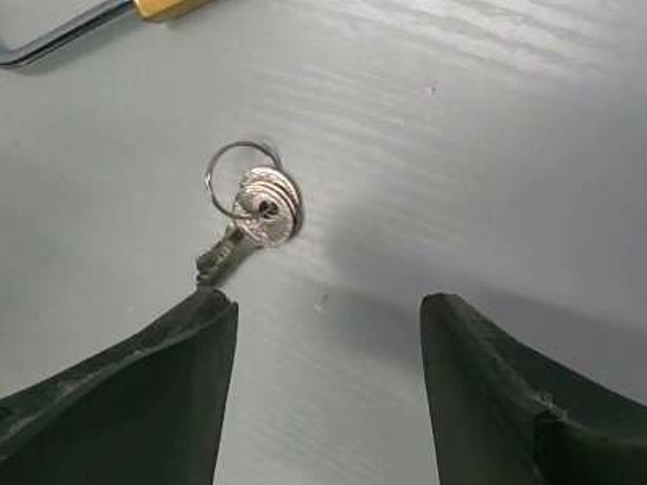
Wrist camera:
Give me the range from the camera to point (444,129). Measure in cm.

16.8 centimetres

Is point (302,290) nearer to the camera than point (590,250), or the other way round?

point (590,250)

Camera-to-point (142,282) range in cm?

21.1 centimetres

